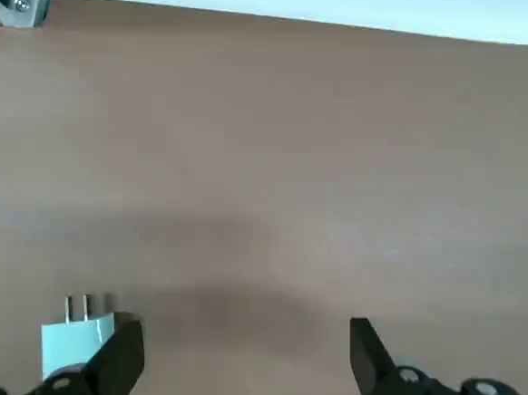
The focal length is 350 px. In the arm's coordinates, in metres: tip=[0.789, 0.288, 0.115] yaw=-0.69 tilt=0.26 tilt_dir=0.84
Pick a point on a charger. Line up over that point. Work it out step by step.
Charger: at (75, 337)
Spot straight below the gripper: (256, 291)
Offset right in the picture ≈ -0.121 m
Offset up in the picture ≈ -0.027 m
Picture right, in the arm's axes = (cos(yaw), sin(yaw)) = (cos(-0.69), sin(-0.69)) = (0.771, -0.637)
Picture up, in the arm's axes = (-sin(yaw), cos(yaw)) = (0.637, 0.771)
Move = offset right * picture right + offset up * picture up = -0.121 * (0.771, -0.637) + (-0.027) * (0.637, 0.771) = (-0.110, 0.056) m
Goal = tip + move = (0.789, 0.288) + (-0.110, 0.056) = (0.679, 0.344) m
Distance to move = sqrt((-0.110)^2 + 0.056^2) = 0.123 m
Lined up to begin with (within 0.02 m)? 0.123 >= 0.02, so no
